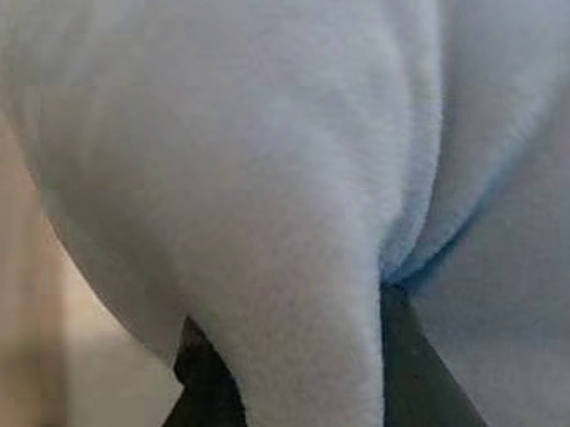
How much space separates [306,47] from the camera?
0.081 metres

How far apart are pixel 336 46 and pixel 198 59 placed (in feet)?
0.056

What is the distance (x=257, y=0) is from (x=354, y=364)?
0.049m

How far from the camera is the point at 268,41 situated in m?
0.080

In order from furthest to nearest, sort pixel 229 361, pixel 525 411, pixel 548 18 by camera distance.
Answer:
pixel 548 18
pixel 525 411
pixel 229 361

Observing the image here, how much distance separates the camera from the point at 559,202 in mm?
98

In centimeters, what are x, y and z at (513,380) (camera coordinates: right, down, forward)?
(3.1, 2.3, 8.9)

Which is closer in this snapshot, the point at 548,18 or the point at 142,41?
the point at 142,41

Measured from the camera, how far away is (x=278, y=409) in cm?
6.0

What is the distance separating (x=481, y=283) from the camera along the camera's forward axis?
0.096 meters

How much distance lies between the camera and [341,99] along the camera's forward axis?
0.077 meters

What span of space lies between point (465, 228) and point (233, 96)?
42 millimetres

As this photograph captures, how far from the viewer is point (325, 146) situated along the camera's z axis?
0.234 feet

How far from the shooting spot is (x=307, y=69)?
0.078m

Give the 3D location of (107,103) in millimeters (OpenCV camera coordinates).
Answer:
(-22, -14, 83)

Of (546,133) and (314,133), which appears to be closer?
(314,133)

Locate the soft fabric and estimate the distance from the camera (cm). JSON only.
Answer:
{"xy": [297, 416], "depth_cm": 5.9}
